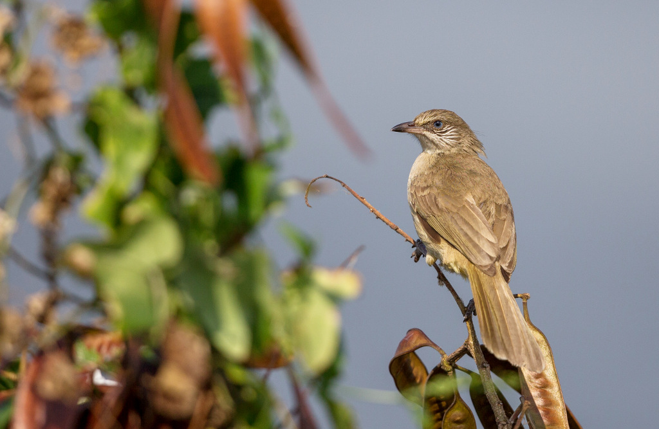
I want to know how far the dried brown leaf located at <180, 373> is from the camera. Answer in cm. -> The depth is 62 cm.
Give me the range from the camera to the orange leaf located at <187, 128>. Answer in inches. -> Maybe 22 in.
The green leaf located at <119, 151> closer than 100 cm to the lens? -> yes
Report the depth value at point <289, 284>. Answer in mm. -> I'd say 625 mm.
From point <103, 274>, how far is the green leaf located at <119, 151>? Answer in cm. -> Somewhere around 8 cm.
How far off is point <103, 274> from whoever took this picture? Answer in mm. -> Around 578 mm.
